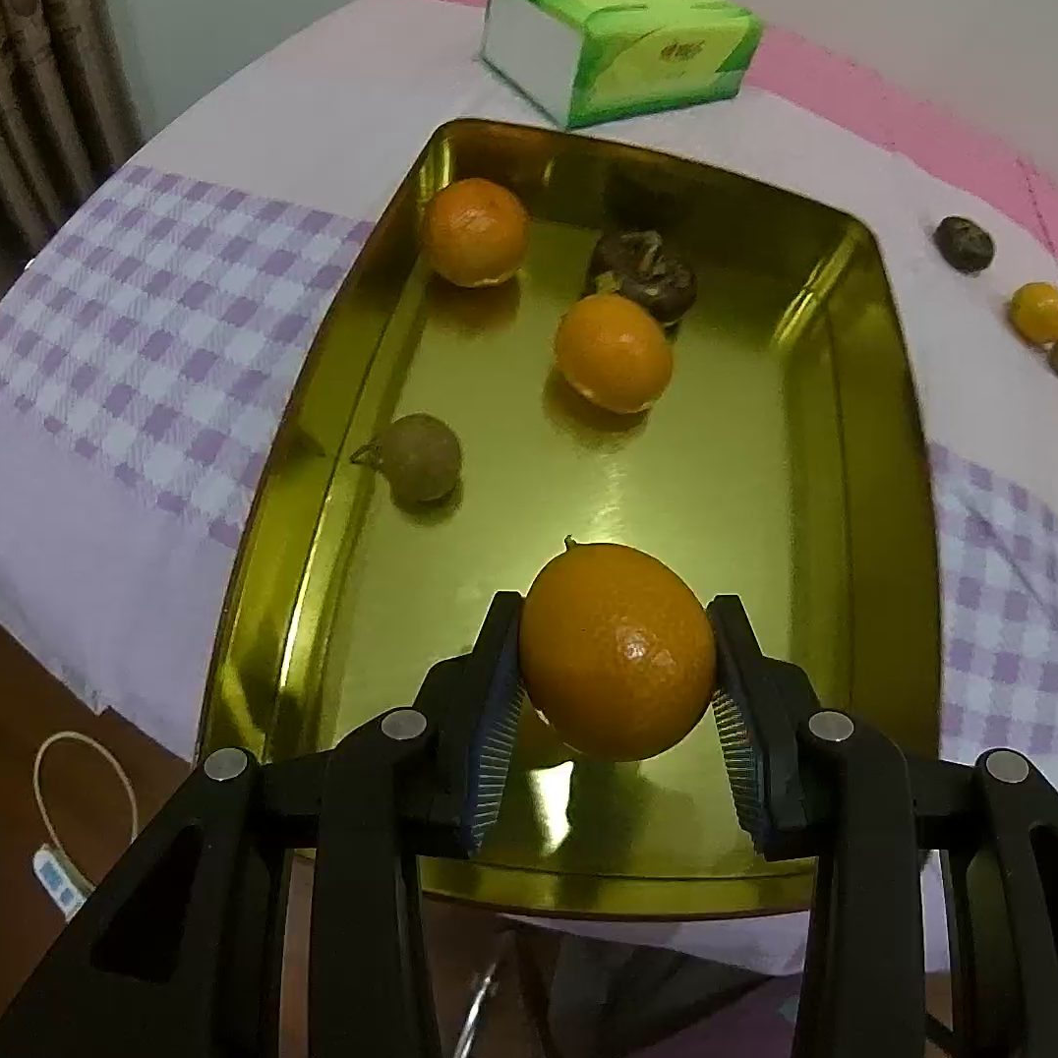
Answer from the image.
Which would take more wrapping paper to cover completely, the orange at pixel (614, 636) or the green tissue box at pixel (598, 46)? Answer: the green tissue box
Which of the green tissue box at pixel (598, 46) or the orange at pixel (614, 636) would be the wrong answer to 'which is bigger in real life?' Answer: the orange
